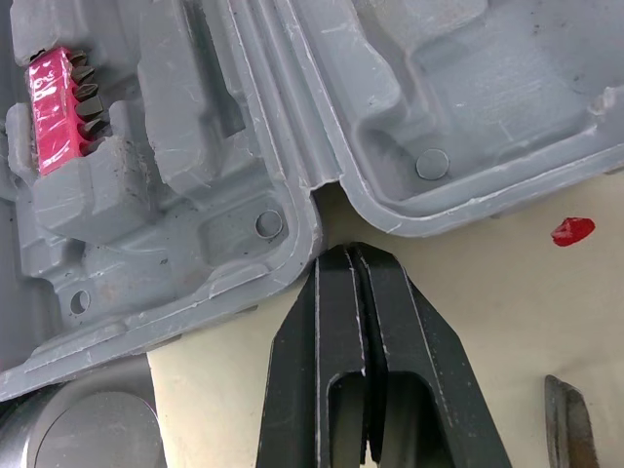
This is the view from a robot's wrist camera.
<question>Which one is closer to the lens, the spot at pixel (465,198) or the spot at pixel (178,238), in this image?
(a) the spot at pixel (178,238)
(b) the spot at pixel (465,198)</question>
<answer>(b)</answer>
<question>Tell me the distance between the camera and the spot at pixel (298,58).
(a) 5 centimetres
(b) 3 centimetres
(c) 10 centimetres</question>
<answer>(c)</answer>
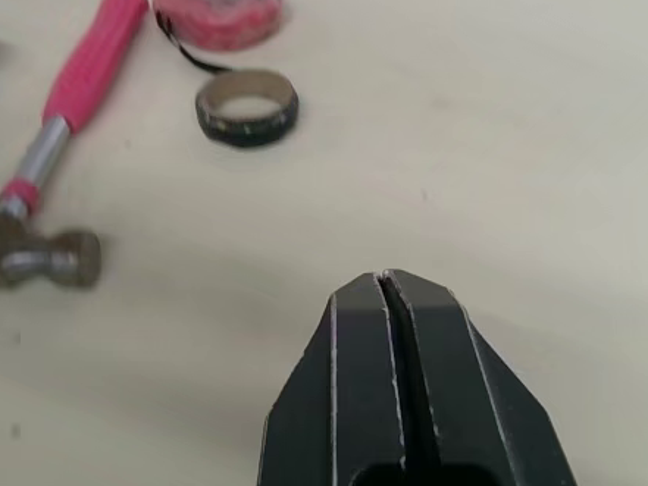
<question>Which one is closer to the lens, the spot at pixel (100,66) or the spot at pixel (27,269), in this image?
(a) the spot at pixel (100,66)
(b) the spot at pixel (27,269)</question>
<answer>(b)</answer>
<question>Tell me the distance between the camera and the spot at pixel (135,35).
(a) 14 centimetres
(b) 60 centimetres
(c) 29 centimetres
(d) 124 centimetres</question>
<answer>(c)</answer>
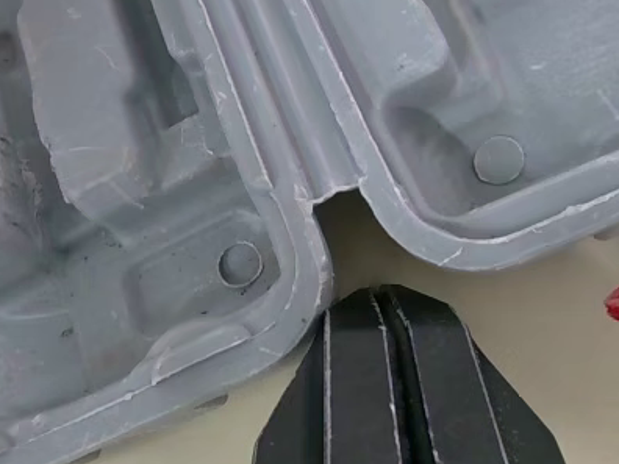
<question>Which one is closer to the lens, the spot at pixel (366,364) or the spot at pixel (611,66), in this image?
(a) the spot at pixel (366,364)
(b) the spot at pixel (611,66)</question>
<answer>(a)</answer>
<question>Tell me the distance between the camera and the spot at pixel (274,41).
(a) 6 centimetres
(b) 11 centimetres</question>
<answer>(b)</answer>
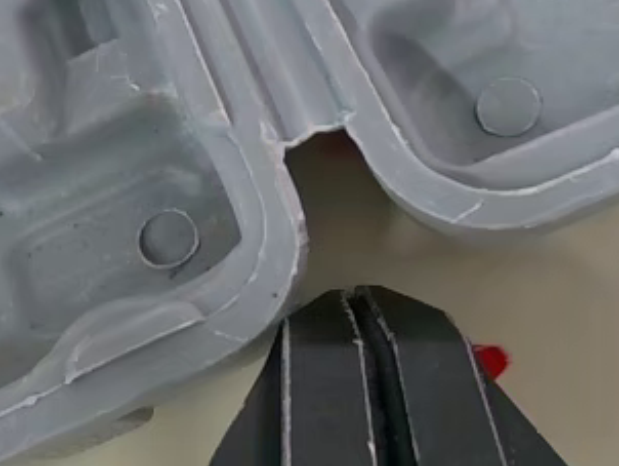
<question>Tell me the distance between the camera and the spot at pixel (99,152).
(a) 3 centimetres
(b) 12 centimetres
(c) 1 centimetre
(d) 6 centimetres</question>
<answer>(b)</answer>
